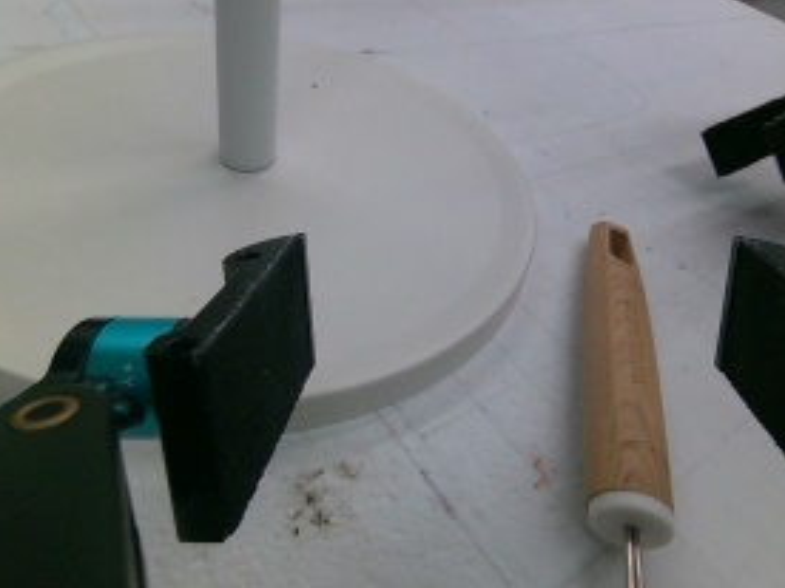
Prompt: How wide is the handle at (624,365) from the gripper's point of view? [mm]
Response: It's about 19 millimeters across.

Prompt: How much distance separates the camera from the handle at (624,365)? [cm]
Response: I'd estimate 17.1 centimeters.

